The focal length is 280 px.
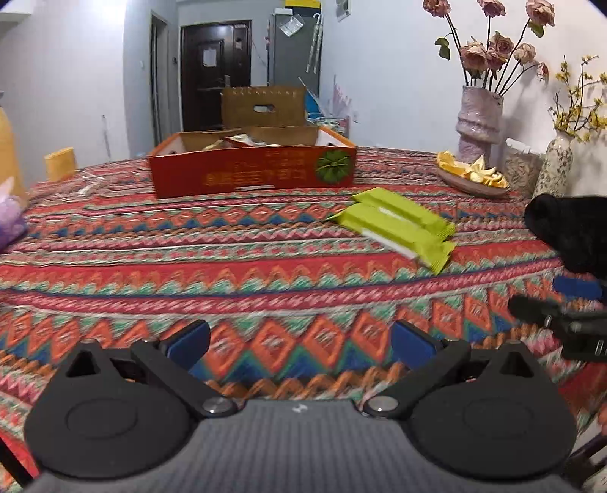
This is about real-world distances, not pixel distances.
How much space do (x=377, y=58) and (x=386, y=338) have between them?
1761mm

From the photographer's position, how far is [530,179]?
0.496 metres

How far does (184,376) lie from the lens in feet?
0.226

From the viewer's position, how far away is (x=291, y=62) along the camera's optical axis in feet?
8.363

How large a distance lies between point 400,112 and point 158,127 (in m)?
3.204

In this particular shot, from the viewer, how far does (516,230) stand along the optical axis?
14.48 inches

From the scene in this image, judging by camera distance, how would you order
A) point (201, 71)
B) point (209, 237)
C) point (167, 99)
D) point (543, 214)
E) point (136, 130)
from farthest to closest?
point (201, 71)
point (167, 99)
point (136, 130)
point (543, 214)
point (209, 237)

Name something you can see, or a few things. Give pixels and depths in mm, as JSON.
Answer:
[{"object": "orange snack box", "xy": [252, 171], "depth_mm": 411}, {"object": "patterned counter", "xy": [266, 266], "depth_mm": 270}]

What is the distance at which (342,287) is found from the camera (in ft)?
0.811

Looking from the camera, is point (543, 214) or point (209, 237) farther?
point (543, 214)

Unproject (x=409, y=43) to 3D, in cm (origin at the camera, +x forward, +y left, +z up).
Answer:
(102.7, -52.0, 101.7)

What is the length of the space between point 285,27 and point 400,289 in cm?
318.4

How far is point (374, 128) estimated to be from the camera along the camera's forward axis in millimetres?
1593

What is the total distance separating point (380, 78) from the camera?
140.1 centimetres

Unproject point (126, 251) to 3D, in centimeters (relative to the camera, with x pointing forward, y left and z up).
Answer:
(27.8, 19.9, 0.1)

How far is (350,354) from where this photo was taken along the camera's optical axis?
186 mm

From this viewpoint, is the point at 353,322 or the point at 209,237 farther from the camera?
the point at 209,237

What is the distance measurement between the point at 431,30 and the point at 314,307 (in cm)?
128.8
